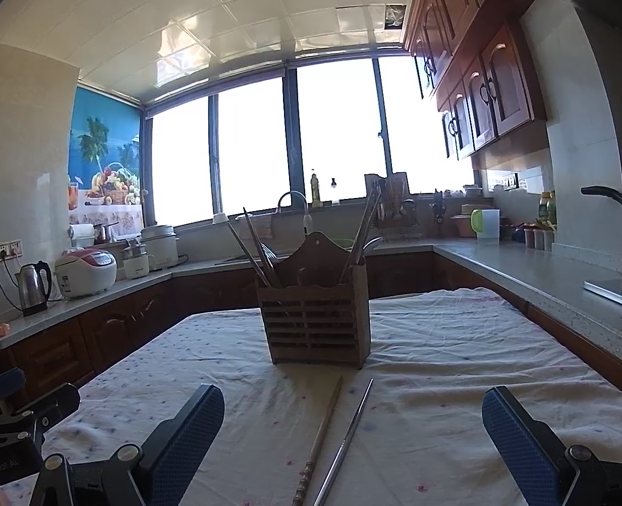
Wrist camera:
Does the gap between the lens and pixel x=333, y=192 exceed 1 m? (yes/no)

Yes

